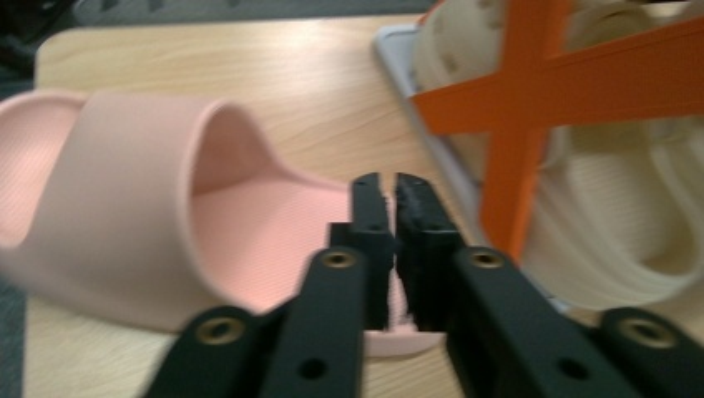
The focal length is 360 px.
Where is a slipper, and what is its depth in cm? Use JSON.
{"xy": [165, 223], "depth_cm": 12.9}
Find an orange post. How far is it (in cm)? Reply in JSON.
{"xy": [630, 78], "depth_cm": 13.5}
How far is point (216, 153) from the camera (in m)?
0.175
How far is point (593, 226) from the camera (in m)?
0.184
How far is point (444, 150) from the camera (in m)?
0.254
